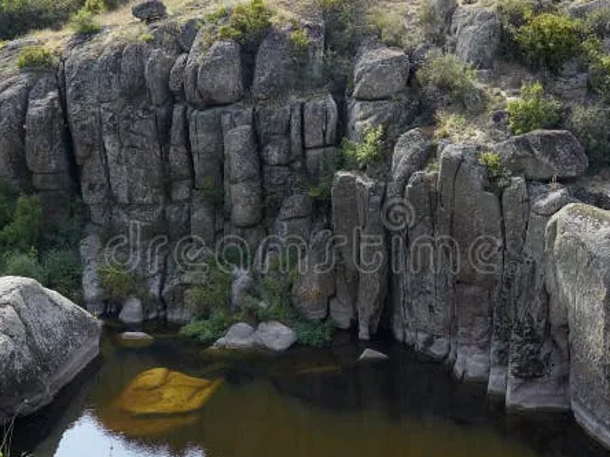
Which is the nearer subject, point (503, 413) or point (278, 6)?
point (503, 413)

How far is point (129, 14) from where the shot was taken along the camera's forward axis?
40.2 meters

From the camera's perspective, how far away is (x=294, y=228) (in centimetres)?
3107

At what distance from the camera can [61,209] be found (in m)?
34.9

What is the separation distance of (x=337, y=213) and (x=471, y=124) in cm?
553

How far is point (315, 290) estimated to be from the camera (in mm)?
29701

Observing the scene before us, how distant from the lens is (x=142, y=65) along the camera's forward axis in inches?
1372

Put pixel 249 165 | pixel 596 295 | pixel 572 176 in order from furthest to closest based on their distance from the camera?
pixel 249 165 > pixel 572 176 > pixel 596 295

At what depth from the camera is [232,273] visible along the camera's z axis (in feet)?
103

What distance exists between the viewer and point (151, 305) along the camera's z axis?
105 ft

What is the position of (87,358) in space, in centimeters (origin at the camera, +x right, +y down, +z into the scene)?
(-749, 449, 2859)

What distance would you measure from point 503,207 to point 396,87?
25.0ft

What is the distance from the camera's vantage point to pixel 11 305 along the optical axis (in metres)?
25.9

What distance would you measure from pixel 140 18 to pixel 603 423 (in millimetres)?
26407

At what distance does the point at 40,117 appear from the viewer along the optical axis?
3416 cm

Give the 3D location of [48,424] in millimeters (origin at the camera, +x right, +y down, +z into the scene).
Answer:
(-7817, 5995, 25365)

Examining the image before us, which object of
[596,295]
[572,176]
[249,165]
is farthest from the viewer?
[249,165]

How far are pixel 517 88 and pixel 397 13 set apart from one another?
769 centimetres

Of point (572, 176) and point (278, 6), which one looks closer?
point (572, 176)

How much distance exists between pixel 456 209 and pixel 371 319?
543 cm

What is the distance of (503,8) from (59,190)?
63.3ft

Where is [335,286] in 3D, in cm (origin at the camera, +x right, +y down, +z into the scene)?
(111, 207, 2973)
